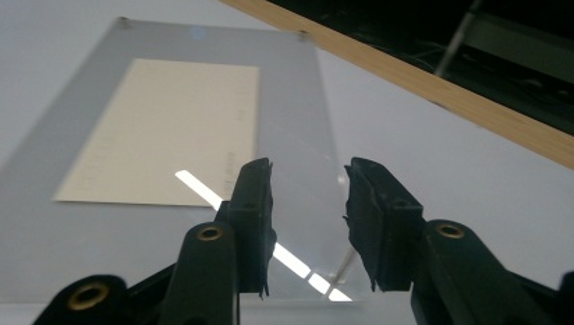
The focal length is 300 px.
Relative to the camera, the spot at column 474, row 219 sits at a depth of 234 mm.
From the viewpoint of this photo, the spot at column 36, row 62 is 307 mm away.
Comparing how far the spot at column 318, row 226 and the spot at column 202, row 52 are from the camera, the nearer is the spot at column 318, row 226.
The direct distance between the spot at column 11, row 55 and the spot at column 202, row 52 works out to 194 mm.
In this image, the depth of the spot at column 254, row 84 is roughly 323 mm.
Of the spot at column 432, row 308 and the spot at column 11, row 55, the one farther from the camera is the spot at column 11, row 55.
Taking depth into account, the spot at column 474, row 219 and the spot at column 318, row 226 are 124 mm apart.
The estimated distance from the spot at column 254, row 84 to the spot at column 36, row 62 is 224 mm.
